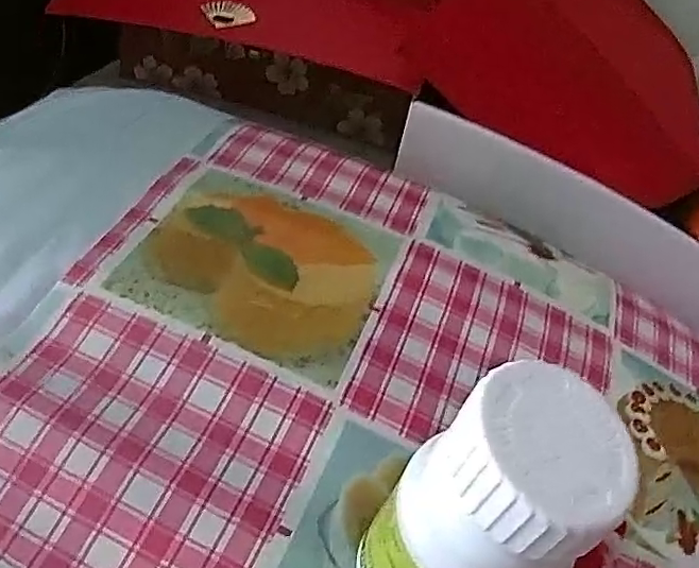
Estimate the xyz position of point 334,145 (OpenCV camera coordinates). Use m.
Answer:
(-0.009, -0.124, 0.578)

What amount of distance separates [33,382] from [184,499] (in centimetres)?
7.8

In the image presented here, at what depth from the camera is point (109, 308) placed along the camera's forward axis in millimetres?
269

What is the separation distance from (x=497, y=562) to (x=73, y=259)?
0.750ft

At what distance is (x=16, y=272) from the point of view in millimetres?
272

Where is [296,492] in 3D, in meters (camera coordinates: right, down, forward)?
(-0.019, 0.076, 0.231)

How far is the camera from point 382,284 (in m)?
0.32

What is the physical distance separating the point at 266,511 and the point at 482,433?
0.351 ft

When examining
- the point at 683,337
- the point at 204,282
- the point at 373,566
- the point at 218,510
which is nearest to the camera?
the point at 373,566

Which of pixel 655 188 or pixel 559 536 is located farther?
pixel 655 188

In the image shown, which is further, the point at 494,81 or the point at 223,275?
the point at 494,81

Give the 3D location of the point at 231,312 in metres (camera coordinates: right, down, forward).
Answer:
(-0.052, 0.012, 0.283)

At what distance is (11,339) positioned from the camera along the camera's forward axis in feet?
0.80

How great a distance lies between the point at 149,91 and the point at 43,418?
0.895 feet

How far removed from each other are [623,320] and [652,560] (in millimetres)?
144

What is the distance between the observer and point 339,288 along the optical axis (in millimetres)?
312

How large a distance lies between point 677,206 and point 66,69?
543 millimetres

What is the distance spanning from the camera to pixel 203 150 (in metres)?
0.37

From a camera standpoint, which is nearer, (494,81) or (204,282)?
(204,282)

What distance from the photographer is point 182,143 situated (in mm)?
374

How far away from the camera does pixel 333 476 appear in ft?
0.79

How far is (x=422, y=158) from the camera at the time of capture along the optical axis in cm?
44.5

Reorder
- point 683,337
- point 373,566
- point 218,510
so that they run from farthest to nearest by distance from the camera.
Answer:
1. point 683,337
2. point 218,510
3. point 373,566
